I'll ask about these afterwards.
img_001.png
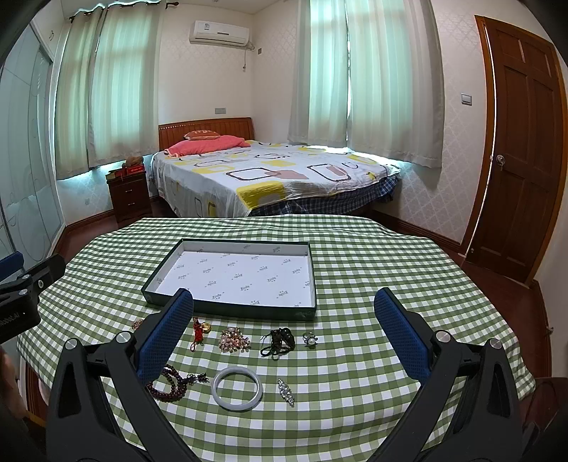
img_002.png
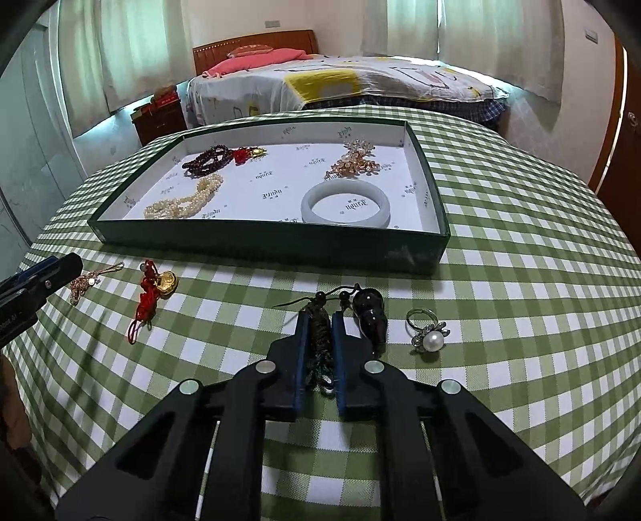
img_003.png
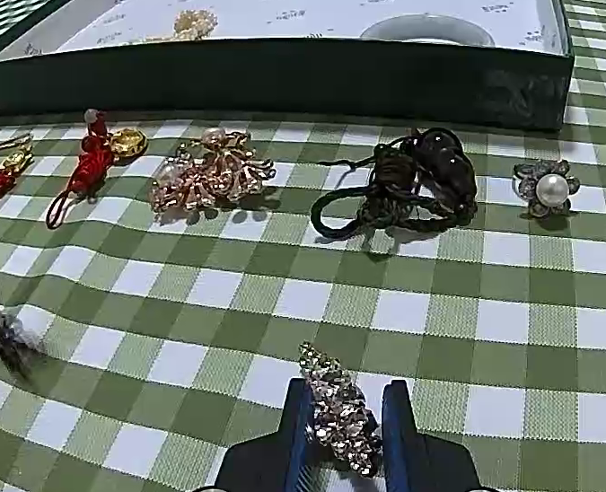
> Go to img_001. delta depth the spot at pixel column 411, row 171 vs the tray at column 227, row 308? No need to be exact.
1.2 m
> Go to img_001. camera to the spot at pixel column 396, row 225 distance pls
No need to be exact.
1.8 m
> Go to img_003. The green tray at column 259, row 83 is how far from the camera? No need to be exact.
0.2 m
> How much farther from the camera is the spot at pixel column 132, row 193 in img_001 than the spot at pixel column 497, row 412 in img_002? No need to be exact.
1.8 m
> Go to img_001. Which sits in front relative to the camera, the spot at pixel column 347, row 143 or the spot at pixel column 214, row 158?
the spot at pixel column 214, row 158
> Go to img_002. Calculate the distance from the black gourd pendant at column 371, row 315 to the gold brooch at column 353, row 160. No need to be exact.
0.2 m
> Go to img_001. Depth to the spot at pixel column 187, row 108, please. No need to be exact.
2.3 m
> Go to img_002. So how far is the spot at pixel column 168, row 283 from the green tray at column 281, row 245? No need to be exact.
0.1 m
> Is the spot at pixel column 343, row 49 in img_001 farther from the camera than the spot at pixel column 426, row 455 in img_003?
yes
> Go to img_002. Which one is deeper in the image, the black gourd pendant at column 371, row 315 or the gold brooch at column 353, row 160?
the gold brooch
